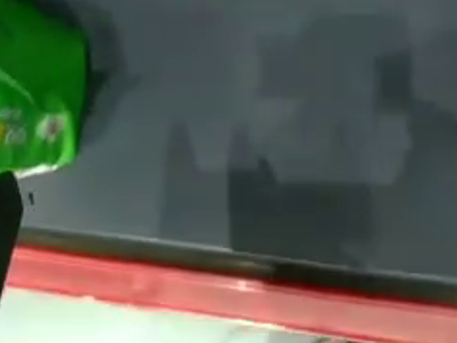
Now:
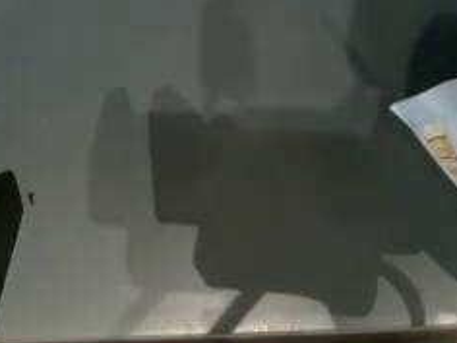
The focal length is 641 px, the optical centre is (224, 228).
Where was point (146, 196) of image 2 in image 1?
[325, 155]
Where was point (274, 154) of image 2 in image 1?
[428, 142]
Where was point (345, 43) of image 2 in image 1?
out of view
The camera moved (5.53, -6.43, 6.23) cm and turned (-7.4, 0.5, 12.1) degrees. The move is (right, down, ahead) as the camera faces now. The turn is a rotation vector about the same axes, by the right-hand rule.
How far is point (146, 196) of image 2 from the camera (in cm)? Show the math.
In image 1: (325, 155)
Lens distortion: small
With the camera's turn undone = (325, 155) rotated by (7.4, -0.5, -12.1) degrees = (295, 50)
Parallax in x = 295 - 146 = 149 px
Pixels from centre = 295 - 224 = 71 px
Depth = (focal length * move right - pixels from centre * move ahead) / parallax = (641 * 5.53 - 71 * 6.23) / 149 = (3544.73 - 442.33) / 149 = 3102.4 / 149 = 20.8 cm
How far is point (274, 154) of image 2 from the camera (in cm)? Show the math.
In image 1: (428, 142)
Lens distortion: small
With the camera's turn undone = (428, 142) rotated by (7.4, -0.5, -12.1) degrees = (396, 15)
Parallax in y = 15 - 154 = -139 px
Pixels from centre = 15 - 228 = -213 px
Depth = (focal length * move down - pixels from centre * move ahead) / parallax = (641 * (-6.43) - (-213) * 6.23) / (-139) = (-4121.63 - (-1326.99)) / (-139) = -2794.64 / (-139) = 20.1 cm
